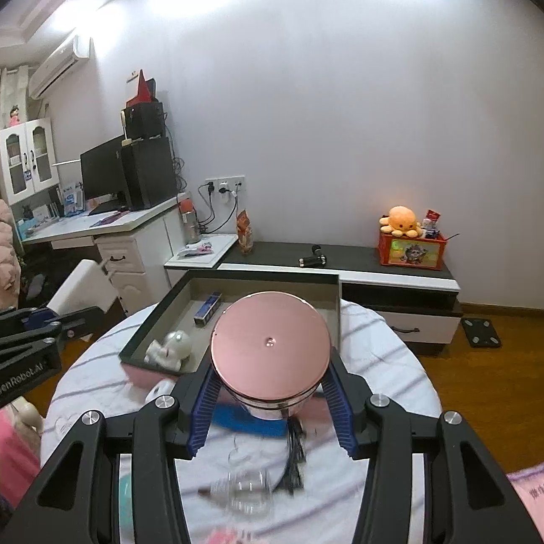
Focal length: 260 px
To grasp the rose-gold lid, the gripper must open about 46 mm.
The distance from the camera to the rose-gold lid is 99 mm.
